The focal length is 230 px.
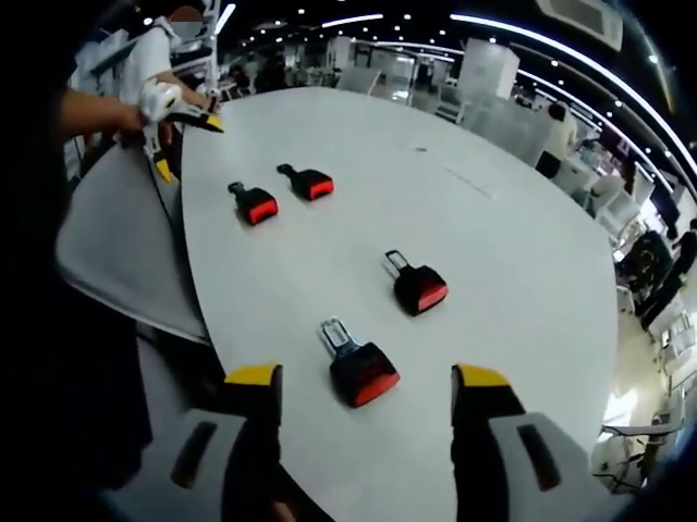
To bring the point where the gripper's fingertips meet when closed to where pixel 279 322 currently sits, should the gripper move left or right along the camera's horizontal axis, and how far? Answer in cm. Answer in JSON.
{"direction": "left", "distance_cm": 8.6}

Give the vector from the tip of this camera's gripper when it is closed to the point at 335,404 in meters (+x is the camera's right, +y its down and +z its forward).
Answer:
(-0.023, 0.065, 0.059)

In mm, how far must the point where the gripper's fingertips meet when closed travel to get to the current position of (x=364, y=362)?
63

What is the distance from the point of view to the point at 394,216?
1.181 ft

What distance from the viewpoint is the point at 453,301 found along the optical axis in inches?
10.54

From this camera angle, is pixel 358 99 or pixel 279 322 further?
pixel 358 99

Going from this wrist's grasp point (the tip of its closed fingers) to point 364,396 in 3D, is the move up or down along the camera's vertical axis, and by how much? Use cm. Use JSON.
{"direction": "down", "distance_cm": 4.8}

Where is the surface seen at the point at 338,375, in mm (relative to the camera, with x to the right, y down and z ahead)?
(-16, 96, 184)

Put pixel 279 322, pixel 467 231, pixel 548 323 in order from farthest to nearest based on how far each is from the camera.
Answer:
pixel 467 231 → pixel 548 323 → pixel 279 322

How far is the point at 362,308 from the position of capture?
0.252 m

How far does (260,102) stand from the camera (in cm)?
95.1

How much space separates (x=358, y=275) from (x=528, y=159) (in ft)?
3.363

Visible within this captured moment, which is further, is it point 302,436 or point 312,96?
point 312,96

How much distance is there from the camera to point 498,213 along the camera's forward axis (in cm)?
41.5

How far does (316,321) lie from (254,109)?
1.114 meters

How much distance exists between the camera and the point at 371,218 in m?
0.352

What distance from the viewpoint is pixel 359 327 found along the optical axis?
23.7 centimetres

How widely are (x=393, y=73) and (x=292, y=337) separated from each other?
5.704 meters

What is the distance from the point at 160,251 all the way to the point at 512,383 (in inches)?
19.32

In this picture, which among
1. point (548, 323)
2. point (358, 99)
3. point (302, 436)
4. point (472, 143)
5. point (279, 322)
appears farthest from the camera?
point (358, 99)

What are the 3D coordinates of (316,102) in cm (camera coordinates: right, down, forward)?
(-19.8, -80.4, 91.6)

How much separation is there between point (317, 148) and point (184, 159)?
410mm

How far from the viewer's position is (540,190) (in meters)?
0.575

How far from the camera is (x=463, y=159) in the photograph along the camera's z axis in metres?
0.589

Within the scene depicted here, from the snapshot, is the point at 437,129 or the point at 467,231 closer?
the point at 467,231

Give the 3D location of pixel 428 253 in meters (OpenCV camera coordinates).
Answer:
(0.102, -0.017, 0.315)

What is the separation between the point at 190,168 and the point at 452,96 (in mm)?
3575
